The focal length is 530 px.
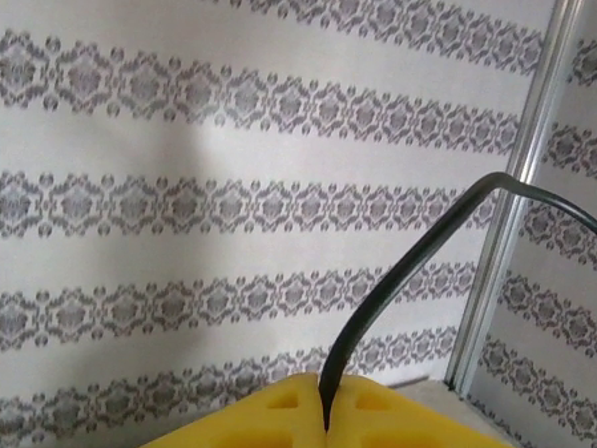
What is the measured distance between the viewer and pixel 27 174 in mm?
536

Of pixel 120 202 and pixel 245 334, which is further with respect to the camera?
pixel 245 334

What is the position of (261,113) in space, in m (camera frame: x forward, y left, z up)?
(0.639, 0.045, 0.135)

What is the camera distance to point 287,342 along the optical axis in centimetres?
79.2

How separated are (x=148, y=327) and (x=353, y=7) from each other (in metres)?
0.477

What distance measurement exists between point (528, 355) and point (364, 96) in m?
0.546

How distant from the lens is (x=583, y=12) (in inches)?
31.44

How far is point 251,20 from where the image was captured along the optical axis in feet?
1.944

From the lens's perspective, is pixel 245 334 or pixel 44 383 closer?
pixel 44 383

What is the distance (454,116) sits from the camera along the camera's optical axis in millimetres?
793

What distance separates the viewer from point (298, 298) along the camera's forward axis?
2.528ft

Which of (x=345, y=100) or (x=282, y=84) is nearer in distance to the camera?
(x=282, y=84)

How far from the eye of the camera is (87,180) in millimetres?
567

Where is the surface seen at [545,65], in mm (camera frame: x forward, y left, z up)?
(831, -406, 259)

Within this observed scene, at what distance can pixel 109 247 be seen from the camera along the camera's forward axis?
605 mm

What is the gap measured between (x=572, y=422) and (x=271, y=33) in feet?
2.482

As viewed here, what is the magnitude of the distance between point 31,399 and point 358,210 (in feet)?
1.575

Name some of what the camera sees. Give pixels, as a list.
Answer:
- black cable (435,230)
